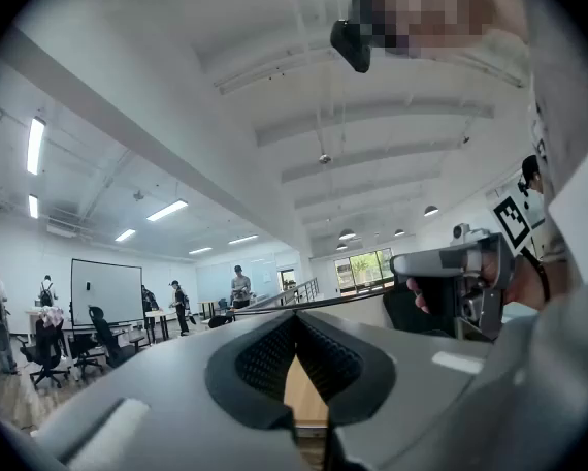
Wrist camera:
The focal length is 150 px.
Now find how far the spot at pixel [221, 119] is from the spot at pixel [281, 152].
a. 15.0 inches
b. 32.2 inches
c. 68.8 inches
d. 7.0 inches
c
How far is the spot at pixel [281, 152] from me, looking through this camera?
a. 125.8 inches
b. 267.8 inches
a
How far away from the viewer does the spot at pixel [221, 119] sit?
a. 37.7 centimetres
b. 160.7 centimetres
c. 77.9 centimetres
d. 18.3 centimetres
b
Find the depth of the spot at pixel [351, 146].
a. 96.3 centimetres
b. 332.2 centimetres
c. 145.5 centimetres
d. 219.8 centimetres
b
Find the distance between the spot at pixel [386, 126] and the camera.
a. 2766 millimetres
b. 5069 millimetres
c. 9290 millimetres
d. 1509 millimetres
a
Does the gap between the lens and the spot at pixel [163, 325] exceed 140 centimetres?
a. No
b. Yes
b
